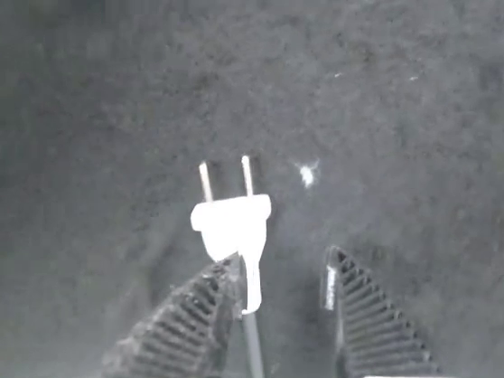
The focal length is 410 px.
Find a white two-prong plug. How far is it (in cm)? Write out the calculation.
Location: (231, 225)
Edge pixels: (194, 229), (265, 237)
Size in pixels = √((265 − 194)² + (237 − 229)²) = 71 px
Physical size ≈ 2.3 cm
Distance = focal length × physical size ÷ size in pixels = 410 × 2.3 ÷ 71 = 13.3 cm
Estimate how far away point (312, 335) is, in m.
0.15
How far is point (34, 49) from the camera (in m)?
0.12
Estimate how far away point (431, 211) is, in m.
0.14
